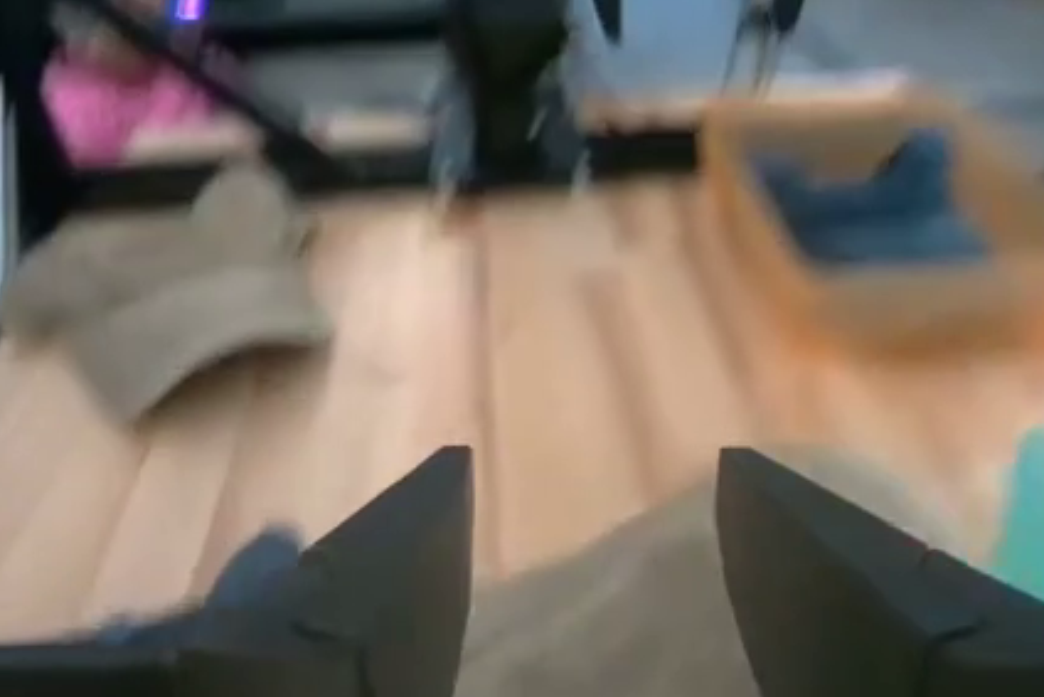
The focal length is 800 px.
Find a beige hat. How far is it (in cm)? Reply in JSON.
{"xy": [171, 291], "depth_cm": 45.6}
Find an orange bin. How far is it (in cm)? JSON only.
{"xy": [1013, 299], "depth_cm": 40.7}
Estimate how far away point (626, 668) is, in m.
0.280
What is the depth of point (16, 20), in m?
0.549
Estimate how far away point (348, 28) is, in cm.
86.9
